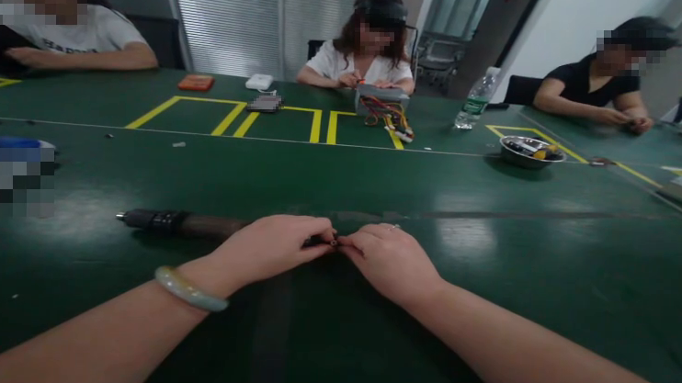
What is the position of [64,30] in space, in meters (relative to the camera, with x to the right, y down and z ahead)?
(-0.981, -0.767, 1.048)

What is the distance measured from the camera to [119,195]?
45.2 centimetres

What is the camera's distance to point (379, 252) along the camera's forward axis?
0.973ft

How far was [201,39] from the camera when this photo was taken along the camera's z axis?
2548 millimetres

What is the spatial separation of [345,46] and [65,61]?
0.892 m

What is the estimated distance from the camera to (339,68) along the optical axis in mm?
1192

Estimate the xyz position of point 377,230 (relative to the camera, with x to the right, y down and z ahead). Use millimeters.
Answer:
(43, 59, 326)

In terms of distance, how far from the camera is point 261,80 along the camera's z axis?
970 millimetres

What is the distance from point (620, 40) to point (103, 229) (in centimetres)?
174.4

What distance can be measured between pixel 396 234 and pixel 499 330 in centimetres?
14.2

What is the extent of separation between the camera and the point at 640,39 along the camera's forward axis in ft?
3.041

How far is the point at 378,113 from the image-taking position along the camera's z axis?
0.783 m

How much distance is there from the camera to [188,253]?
379 millimetres

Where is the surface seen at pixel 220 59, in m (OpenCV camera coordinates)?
(-1.143, -1.682, 2.726)

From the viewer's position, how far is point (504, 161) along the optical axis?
69.6 cm
